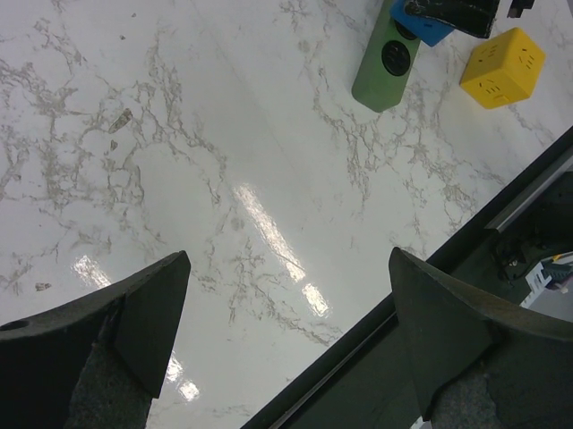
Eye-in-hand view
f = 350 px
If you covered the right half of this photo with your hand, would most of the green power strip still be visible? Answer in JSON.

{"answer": "no"}

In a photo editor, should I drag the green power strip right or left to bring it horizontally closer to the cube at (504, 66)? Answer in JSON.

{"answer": "right"}

